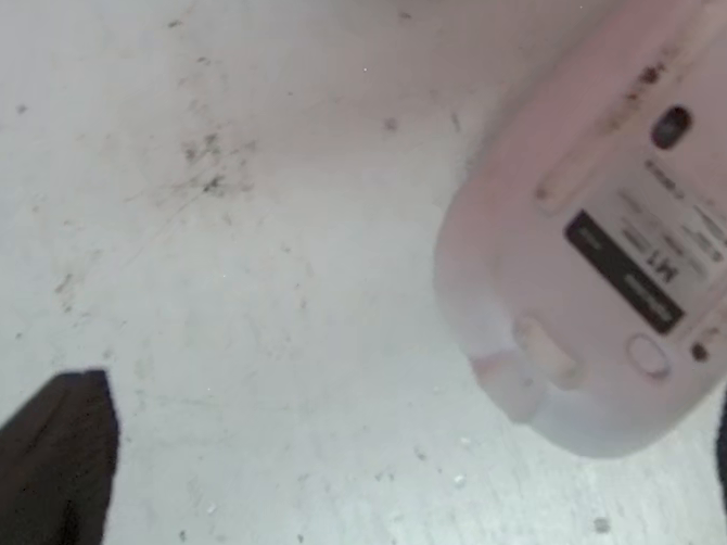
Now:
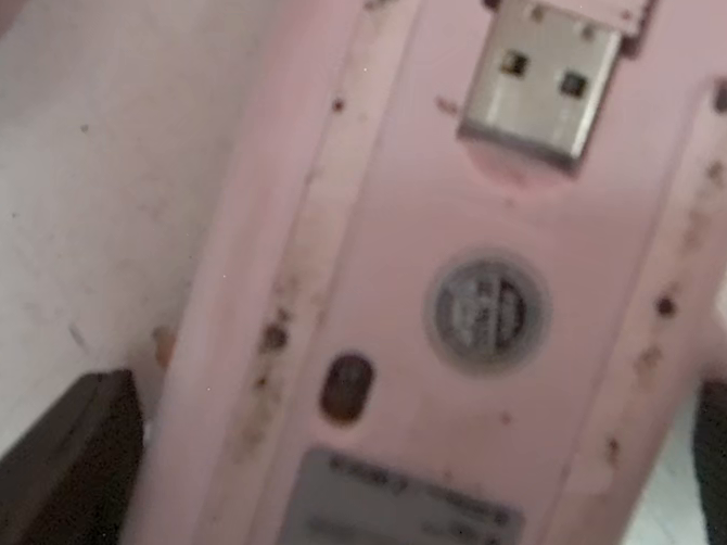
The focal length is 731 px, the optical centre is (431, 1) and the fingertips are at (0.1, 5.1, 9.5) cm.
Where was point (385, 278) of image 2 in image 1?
[721, 74]
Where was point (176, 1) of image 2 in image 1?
out of view
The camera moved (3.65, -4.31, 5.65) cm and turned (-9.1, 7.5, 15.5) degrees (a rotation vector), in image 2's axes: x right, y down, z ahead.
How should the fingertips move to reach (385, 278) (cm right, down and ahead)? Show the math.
Match in image 1: (721, 74)
Lens distortion: small
Without the rotation = (721, 74) rotated by (9.1, -7.5, -15.5) degrees = (610, -106)
Parallax in y = -106 - 278 = -384 px
Pixels from centre = -106 - 1 = -107 px
Depth = (focal length × move down - pixels from centre × move ahead) / parallax = (731 × (-4.31) - (-107) × 5.65) / (-384) = (-3150.61 - (-604.55)) / (-384) = -2546.06 / (-384) = 6.6 cm
Right of the camera ≈ -0.4 cm
Down from the camera ≈ 2.3 cm
Offset = (right, down, depth) - fingertips = (-0.4, 2.3, 6.6) - (0.1, 5.1, 9.5) = (-0.5, -2.8, -2.9) cm
If I closed now, would that point be between the fingertips? no
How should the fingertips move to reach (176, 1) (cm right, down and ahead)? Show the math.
Match in image 1: out of view, so can't triangulate
Depth ≈ 9.2 cm
Right of the camera = (x - centre x) × depth / focal length = (176 - 431) × 9.2 / 731 = -3.2 cm
Down from the camera = (y - centre y) × depth / focal length = (1 - 1) × 9.2 / 731 = 0.0 cm
Offset = (right, down, depth) - fingertips = (-3.2, 0.0, 9.2) - (0.1, 5.1, 9.5) = (-3.3, -5.1, -0.3) cm
If I closed now, would that point be between the fingertips? no
